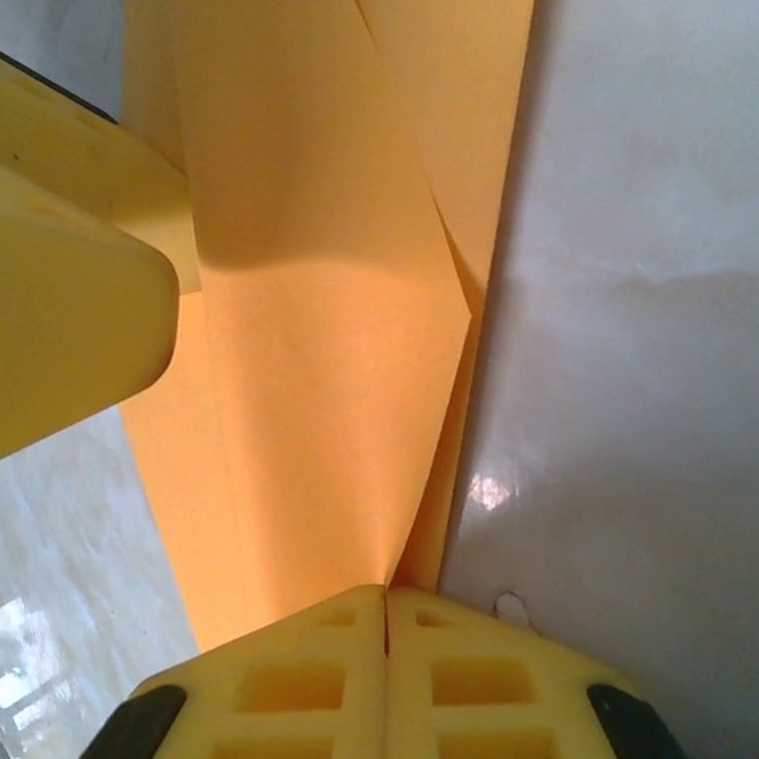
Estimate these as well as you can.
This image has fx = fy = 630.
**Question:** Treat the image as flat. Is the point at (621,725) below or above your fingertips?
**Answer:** below

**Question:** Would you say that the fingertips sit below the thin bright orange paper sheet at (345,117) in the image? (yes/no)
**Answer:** yes

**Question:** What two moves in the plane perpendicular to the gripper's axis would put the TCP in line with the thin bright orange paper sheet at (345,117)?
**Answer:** 5 mm to the left; 68 mm up

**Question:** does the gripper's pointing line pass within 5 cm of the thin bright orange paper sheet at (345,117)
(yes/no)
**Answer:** no

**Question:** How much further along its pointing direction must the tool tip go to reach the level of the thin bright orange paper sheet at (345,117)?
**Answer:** 23 mm

